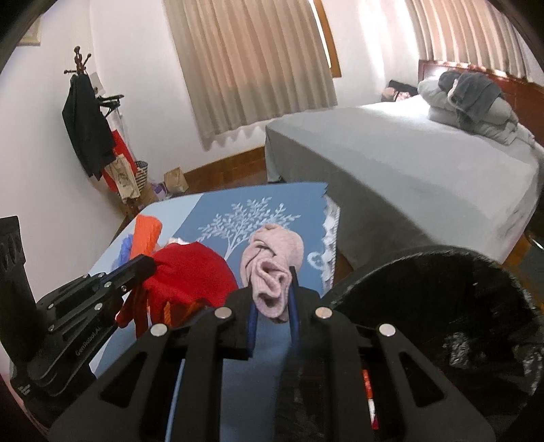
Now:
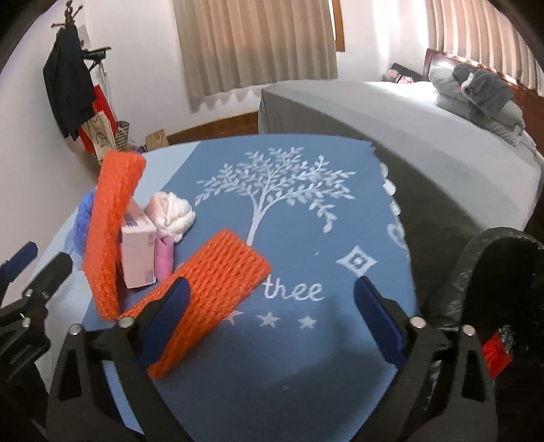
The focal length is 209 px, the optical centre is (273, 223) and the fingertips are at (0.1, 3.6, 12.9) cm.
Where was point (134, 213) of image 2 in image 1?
[157, 252]
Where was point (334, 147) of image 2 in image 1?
[295, 194]
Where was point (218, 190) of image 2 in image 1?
[210, 235]
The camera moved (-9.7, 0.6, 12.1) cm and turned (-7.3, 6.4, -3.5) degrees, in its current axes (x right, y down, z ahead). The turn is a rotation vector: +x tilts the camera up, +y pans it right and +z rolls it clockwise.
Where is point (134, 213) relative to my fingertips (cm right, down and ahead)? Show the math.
In image 1: (157, 252)
Lens distortion: too large to triangulate
Depth ≈ 15.5 cm
Right of the camera ≈ -12.2 cm
Down from the camera ≈ -0.9 cm
From the fingertips = (right, down, depth) - fingertips = (-12.2, -0.9, 15.5) - (0.1, 3.6, 12.9) = (-12.3, -4.5, 2.6) cm
Would closing now pinch that exact spot? no
